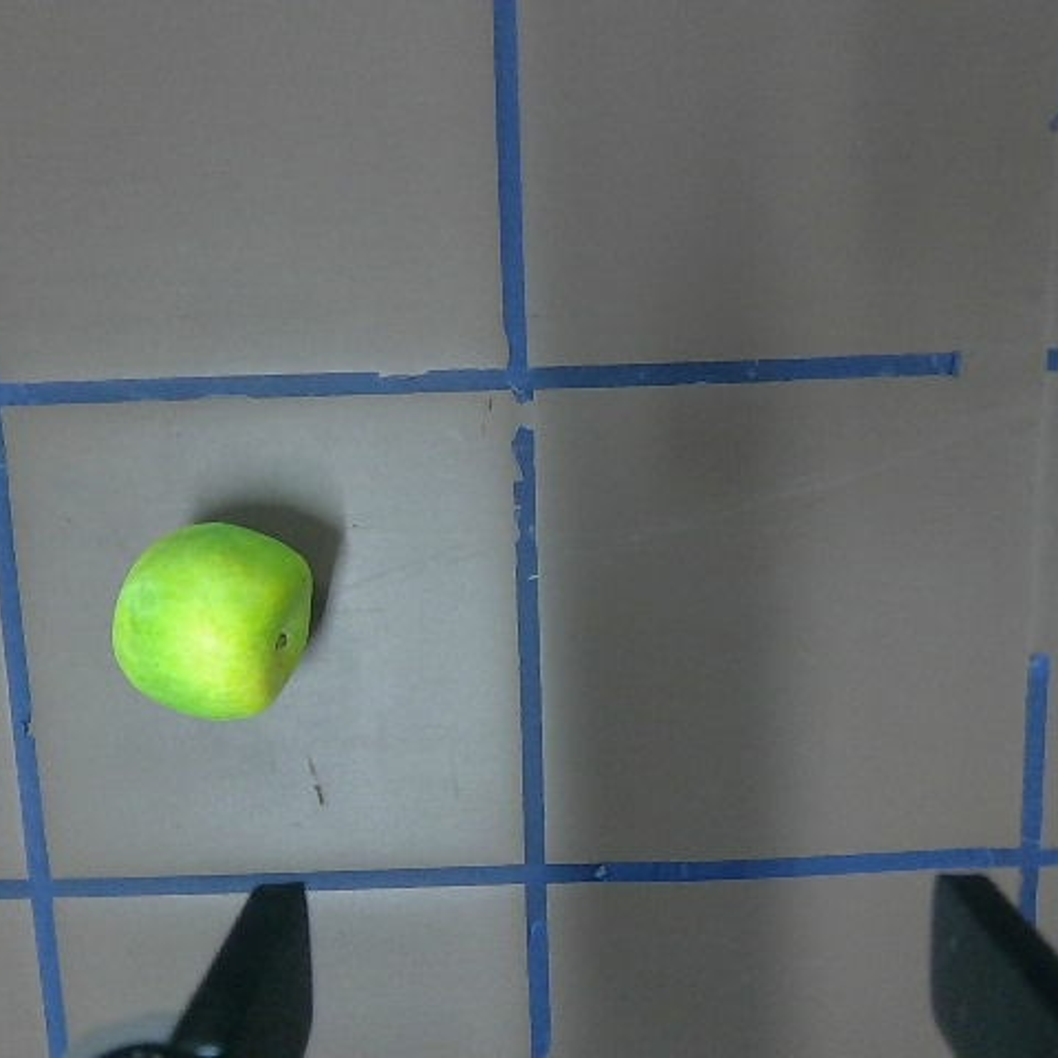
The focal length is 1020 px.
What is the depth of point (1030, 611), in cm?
47.5
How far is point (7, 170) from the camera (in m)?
0.442
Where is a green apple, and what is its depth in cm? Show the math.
Pixel: (212, 611)
Edge pixels: (182, 710), (242, 528)
Size in the image = sqrt((242 - 182)^2 + (710 - 528)^2) = 192 px
Actual size ≈ 7.7 cm
Distance = focal length * actual size / size in the image = 1020 * 7.7 / 192 = 40.9 cm
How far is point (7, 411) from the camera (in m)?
0.459
